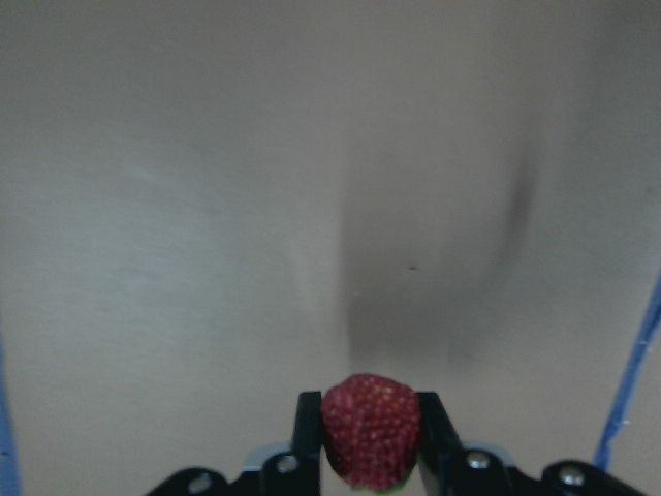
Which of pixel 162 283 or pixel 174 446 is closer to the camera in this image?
pixel 162 283

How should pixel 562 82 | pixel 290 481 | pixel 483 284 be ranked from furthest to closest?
pixel 483 284
pixel 562 82
pixel 290 481

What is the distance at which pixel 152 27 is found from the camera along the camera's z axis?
139 millimetres

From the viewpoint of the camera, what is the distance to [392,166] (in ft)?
0.50

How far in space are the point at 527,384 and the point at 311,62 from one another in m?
0.14

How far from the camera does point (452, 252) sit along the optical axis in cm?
16.2

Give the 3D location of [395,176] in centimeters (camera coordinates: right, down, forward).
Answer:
(2.0, -2.4, 15.4)

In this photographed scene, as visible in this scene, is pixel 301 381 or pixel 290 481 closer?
pixel 290 481

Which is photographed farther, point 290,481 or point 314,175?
point 314,175

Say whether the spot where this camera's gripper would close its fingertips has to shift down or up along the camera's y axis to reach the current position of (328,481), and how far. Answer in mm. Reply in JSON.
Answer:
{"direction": "down", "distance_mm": 36}

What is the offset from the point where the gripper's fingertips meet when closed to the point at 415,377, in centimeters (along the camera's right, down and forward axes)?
(1.9, -1.0, 1.7)

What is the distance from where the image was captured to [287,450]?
12.7cm

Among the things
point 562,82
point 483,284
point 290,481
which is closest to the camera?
point 290,481

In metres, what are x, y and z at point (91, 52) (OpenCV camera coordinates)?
(-0.071, -0.058, 0.141)

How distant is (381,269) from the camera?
0.16 meters

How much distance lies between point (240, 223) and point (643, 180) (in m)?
0.13

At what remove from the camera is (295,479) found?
0.11 meters

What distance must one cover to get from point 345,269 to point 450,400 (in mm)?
67

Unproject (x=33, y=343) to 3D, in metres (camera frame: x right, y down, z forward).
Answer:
(-0.107, 0.034, 0.171)

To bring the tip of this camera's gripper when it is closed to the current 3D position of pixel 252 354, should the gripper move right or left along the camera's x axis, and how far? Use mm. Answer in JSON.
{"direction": "left", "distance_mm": 41}

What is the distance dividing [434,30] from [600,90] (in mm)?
55

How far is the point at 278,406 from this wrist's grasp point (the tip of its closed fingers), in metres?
0.04

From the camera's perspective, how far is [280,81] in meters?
0.14

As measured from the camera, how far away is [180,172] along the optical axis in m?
0.15

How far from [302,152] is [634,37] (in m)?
0.10

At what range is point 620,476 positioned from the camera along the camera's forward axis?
194mm

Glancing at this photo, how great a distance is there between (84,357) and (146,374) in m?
0.02
